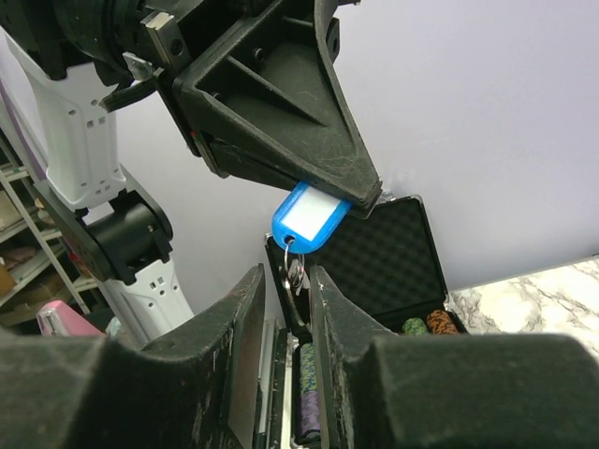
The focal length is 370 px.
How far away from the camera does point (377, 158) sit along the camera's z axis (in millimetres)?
674

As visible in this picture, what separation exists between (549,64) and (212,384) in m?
0.763

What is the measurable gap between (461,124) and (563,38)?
20.2cm

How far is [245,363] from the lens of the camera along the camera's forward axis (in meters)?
0.102

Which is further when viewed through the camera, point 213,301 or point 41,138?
point 213,301

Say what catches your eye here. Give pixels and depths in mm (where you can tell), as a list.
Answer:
- keyring [288,242]
- blue plastic key tag [309,218]: 135 mm

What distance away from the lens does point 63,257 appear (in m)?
2.311

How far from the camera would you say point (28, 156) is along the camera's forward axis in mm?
636

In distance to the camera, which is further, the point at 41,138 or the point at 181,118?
the point at 41,138

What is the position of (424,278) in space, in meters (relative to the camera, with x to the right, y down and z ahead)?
(0.224, 0.095, 0.671)

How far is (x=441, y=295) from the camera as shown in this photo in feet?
2.189

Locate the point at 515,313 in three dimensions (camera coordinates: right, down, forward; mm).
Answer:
(377, 155, 644)

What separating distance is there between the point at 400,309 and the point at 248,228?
1.078 ft

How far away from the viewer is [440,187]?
0.698 m

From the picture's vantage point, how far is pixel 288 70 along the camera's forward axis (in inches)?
6.29

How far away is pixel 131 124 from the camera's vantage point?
0.651 meters

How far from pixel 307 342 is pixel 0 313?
251.7cm
